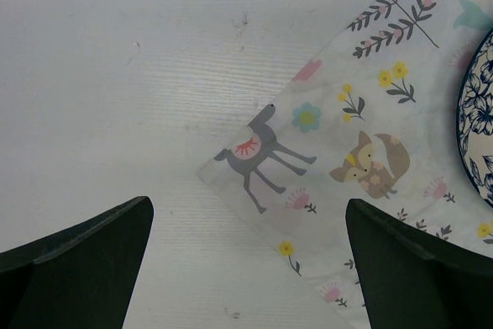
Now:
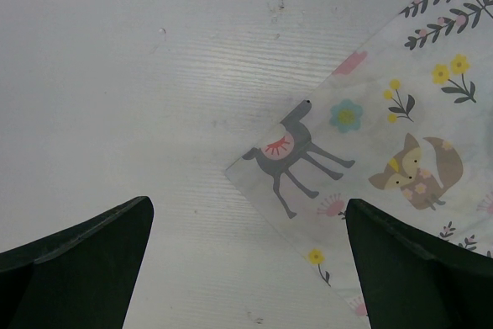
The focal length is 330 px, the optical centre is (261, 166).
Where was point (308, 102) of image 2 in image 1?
[272, 106]
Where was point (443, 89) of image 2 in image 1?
[387, 91]
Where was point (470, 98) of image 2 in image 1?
[410, 98]
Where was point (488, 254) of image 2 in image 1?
[437, 235]
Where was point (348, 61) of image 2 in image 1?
[305, 69]
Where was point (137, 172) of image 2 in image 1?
[113, 177]
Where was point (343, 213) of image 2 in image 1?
[309, 206]
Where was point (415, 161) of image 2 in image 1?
[368, 155]
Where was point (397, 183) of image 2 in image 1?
[355, 175]
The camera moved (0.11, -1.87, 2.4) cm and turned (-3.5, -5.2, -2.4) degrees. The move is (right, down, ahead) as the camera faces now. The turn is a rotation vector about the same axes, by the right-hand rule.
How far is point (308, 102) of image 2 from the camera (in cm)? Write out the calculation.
Same point in image 1: (272, 106)
Lens distortion: small
With the camera's turn undone = (272, 106) rotated by (3.5, 5.2, 2.4) degrees = (305, 86)
Shift in y = 86 - 102 = -16 px
Pixels from centre = 86 - 166 = -80 px
Depth = (focal length * move down - pixels from centre * move ahead) / shift = (330 * (-1.87) - (-80) * 2.4) / (-16) = (-617.1 - (-192)) / (-16) = -425.1 / (-16) = 26.6 cm
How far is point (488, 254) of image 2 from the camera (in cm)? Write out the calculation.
Same point in image 1: (437, 235)
Lens distortion: small
With the camera's turn undone = (437, 235) rotated by (3.5, 5.2, 2.4) degrees = (472, 226)
Shift in y = 226 - 254 = -28 px
Pixels from centre = 226 - 166 = 60 px
Depth = (focal length * move down - pixels from centre * move ahead) / shift = (330 * (-1.87) - 60 * 2.4) / (-28) = (-617.1 - 144) / (-28) = -761.1 / (-28) = 27.2 cm
